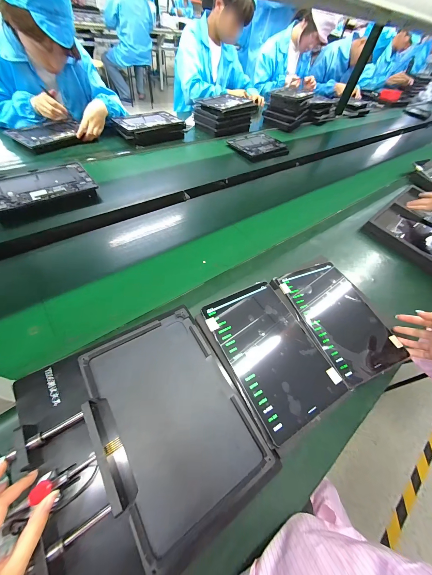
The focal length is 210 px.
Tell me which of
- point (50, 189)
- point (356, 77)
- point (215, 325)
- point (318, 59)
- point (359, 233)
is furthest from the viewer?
point (318, 59)

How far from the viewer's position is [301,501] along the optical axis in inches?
12.24

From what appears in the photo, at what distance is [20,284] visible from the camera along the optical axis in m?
0.552

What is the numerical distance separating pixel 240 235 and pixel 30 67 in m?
1.022

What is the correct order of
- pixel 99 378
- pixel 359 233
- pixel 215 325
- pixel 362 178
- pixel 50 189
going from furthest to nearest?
pixel 362 178, pixel 359 233, pixel 50 189, pixel 215 325, pixel 99 378

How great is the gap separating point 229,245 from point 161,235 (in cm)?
18.8

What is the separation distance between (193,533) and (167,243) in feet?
1.746

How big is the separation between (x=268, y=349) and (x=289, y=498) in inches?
8.26

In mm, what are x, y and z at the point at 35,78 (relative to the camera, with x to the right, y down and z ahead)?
(-697, -809, 827)

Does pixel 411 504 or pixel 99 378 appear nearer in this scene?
pixel 99 378

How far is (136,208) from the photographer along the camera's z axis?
65.8cm

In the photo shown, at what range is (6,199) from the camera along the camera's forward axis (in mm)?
556

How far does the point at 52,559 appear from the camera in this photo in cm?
22.1

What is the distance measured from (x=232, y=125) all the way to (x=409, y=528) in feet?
6.442

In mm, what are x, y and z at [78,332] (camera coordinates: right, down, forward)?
(-270, 89, 420)

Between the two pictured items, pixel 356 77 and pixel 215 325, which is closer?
pixel 215 325

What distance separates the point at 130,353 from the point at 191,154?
0.909 m

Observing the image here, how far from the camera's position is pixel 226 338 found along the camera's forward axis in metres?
0.394

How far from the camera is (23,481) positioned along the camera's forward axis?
0.791ft

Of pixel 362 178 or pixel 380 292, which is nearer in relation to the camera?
pixel 380 292

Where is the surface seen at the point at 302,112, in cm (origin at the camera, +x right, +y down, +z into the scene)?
(47.9, -97.3, 118.9)

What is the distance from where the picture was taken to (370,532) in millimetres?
871

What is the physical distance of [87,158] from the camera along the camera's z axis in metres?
0.736
